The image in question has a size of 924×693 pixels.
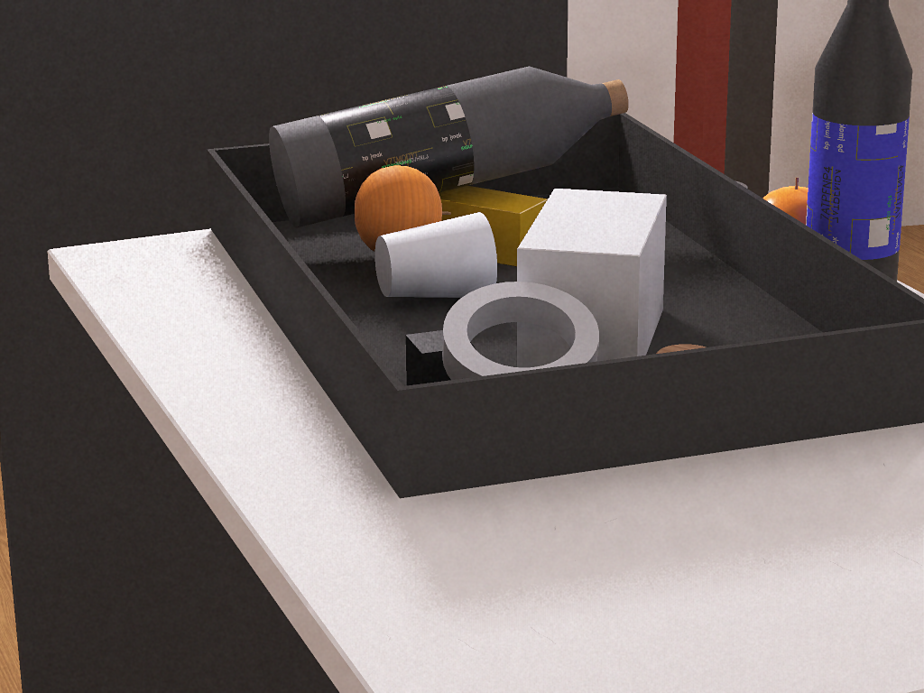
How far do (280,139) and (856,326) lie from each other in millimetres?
505

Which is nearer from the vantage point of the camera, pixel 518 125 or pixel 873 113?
pixel 873 113

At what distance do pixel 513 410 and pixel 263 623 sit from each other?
1110 millimetres

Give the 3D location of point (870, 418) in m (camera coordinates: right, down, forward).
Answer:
(0.282, 0.049, 1.410)

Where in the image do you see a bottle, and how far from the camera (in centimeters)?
[436,137], 171.8 centimeters

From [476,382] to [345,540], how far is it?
13.4 centimetres

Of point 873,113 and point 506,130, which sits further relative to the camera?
point 506,130

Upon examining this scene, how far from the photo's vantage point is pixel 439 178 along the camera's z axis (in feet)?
5.687

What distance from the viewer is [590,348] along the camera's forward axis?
1417mm

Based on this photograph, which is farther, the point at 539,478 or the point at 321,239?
the point at 321,239

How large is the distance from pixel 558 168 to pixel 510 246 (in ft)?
0.720

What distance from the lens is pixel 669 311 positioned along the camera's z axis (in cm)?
163.1

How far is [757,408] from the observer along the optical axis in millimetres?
1378

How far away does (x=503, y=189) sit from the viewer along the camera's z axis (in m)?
1.919

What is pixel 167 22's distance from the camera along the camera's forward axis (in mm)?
2083

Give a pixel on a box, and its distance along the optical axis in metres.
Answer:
(596, 269), 1.469 metres

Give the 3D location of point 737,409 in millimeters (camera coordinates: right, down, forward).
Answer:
(185, 42, 1374)

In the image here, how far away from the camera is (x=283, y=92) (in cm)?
215.7

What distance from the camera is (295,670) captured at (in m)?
2.401
